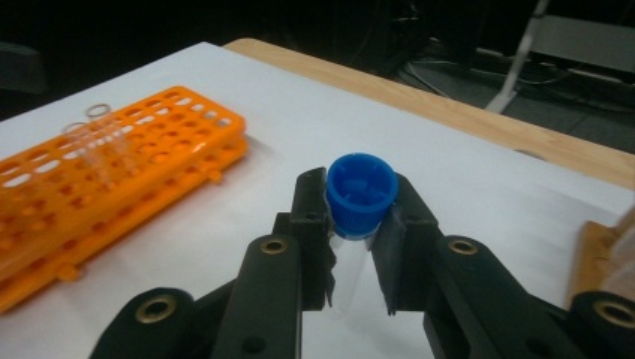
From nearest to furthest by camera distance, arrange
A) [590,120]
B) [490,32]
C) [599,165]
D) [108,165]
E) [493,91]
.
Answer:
[108,165] < [599,165] < [590,120] < [493,91] < [490,32]

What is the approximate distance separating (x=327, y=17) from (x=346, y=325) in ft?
4.995

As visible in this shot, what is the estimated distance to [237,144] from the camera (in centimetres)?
33.2

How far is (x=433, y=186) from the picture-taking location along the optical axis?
312 mm

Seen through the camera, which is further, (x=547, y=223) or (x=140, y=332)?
(x=547, y=223)

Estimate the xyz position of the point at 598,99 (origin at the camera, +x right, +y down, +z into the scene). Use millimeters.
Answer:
(1347, -382, 1548)

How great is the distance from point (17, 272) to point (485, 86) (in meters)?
1.894

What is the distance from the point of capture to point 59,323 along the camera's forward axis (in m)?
0.227

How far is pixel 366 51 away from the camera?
154.1 centimetres

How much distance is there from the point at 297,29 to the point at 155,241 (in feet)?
4.985

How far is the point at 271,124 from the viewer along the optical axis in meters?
0.395

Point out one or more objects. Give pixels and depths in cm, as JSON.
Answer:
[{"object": "orange rack", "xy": [113, 180], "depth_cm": 25.8}]

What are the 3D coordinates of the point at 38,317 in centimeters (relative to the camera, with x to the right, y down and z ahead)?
(-19.9, 9.9, 23.1)

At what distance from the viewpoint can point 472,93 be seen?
1629 millimetres

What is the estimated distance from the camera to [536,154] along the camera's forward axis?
370 mm

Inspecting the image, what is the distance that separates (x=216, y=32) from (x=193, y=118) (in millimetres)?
1179

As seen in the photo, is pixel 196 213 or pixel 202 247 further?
pixel 196 213

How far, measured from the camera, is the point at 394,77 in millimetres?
1771
